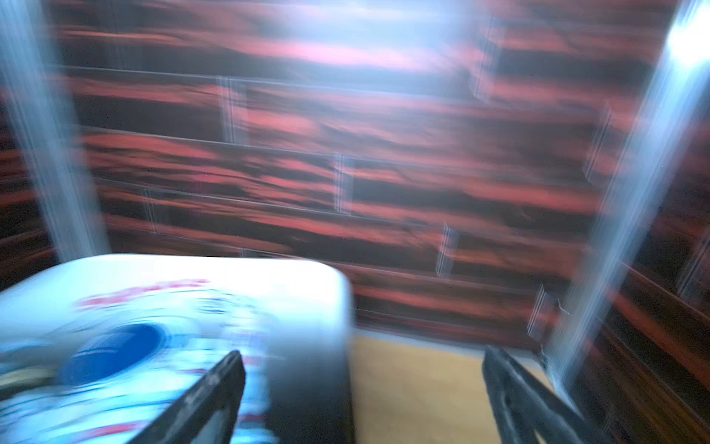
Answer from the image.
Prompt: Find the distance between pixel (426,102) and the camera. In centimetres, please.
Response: Pixel (426,102) appears at a camera distance of 42.8cm.

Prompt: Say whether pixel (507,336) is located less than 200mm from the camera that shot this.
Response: No.

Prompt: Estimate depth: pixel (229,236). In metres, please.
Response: Relative to the camera, pixel (229,236) sits at a depth of 0.581m.

